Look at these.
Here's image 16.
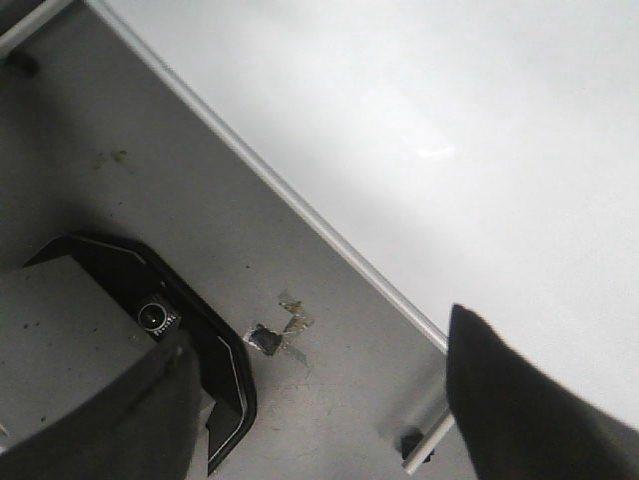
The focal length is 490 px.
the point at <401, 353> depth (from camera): 113.4 centimeters.
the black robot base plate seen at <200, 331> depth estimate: 99.8 centimeters.
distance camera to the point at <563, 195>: 30.4 centimeters.
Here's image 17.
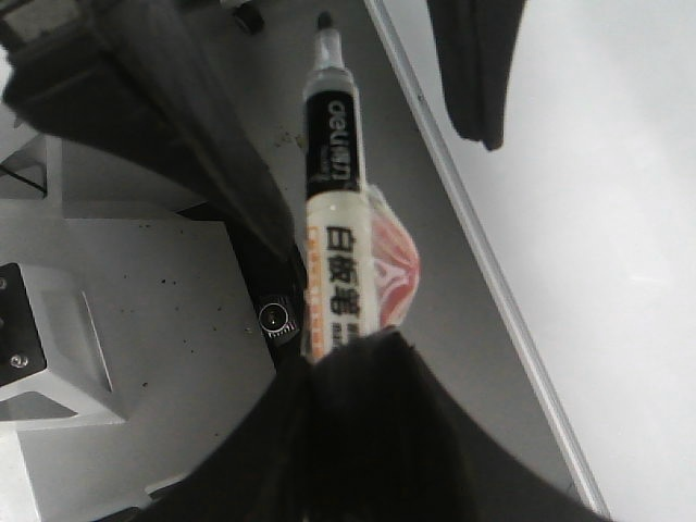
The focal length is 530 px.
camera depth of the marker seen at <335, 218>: 12.7 centimeters.
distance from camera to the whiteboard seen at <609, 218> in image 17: 32.6 centimeters.
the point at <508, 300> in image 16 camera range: 37.8 centimeters.
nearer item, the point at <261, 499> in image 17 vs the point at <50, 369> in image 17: The point at <261, 499> in image 17.
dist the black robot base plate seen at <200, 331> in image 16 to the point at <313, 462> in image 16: 39.3 centimeters.
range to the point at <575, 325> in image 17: 36.6 centimeters.
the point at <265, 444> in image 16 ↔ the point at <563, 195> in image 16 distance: 96.3 centimeters.
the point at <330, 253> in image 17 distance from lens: 12.4 centimeters.
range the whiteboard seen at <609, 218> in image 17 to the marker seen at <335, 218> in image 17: 25.6 centimeters.
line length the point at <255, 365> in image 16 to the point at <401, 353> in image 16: 33.7 centimeters.
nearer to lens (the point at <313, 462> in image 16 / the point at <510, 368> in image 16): The point at <510, 368> in image 16.
